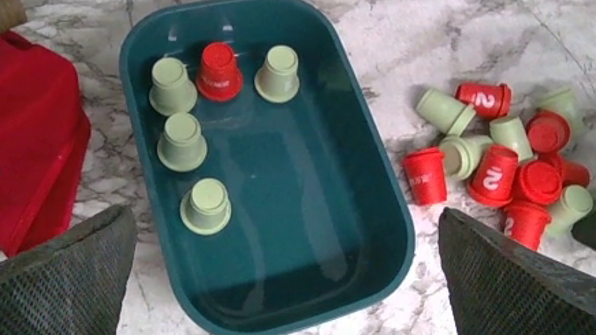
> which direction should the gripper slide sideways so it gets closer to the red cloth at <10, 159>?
left
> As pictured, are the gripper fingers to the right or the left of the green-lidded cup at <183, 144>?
right
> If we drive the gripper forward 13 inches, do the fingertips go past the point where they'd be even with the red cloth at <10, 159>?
Yes.
